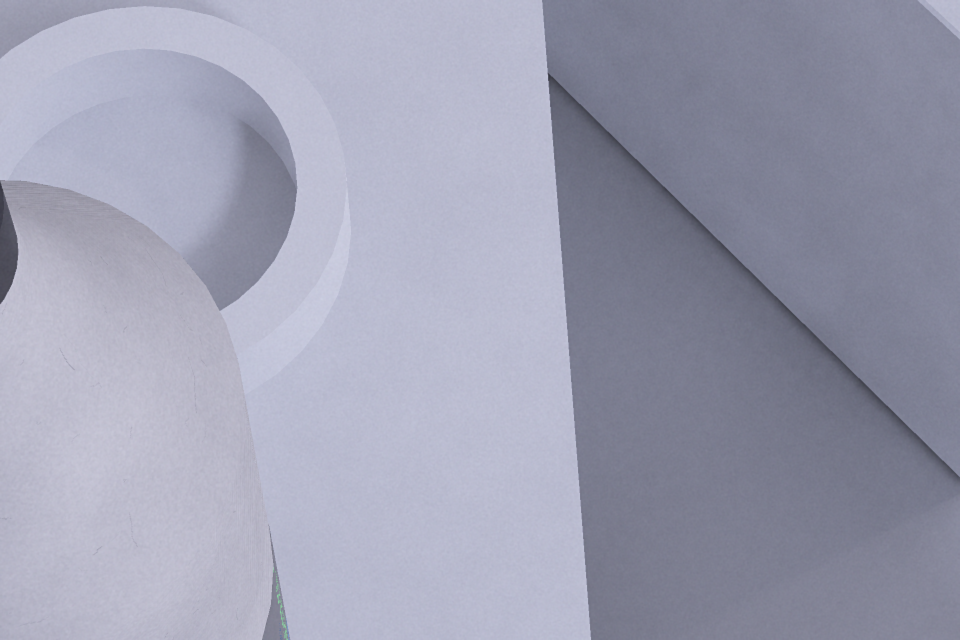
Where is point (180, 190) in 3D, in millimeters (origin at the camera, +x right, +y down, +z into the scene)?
(-74, -32, 845)

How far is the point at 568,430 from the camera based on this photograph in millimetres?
818

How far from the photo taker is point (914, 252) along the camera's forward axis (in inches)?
38.25

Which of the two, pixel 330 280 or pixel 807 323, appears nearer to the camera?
pixel 330 280

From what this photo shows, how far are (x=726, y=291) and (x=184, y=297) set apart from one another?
1.756ft

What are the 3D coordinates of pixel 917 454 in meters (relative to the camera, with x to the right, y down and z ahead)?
(0.135, 0.042, 1.063)

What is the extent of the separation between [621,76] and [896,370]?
0.125 meters

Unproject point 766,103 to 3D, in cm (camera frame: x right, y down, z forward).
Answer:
(8.2, -6.2, 98.7)

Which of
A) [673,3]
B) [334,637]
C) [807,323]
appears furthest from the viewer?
[807,323]

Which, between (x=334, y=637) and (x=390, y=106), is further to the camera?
(x=390, y=106)

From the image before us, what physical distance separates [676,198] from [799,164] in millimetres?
104

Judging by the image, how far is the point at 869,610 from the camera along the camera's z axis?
3.420 ft

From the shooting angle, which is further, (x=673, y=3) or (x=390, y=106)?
(x=673, y=3)

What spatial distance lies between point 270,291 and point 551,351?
0.071 m

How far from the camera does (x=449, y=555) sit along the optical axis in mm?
805

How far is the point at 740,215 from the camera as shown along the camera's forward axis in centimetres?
106.1

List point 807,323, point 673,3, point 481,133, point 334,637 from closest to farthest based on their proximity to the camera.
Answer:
point 334,637 → point 481,133 → point 673,3 → point 807,323

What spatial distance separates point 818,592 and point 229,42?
0.306 metres

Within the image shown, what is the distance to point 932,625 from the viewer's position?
104.0 cm

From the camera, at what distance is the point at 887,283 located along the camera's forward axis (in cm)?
100.2

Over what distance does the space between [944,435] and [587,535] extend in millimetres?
113

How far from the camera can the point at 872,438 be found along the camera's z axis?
1065 millimetres

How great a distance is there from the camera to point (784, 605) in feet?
3.423
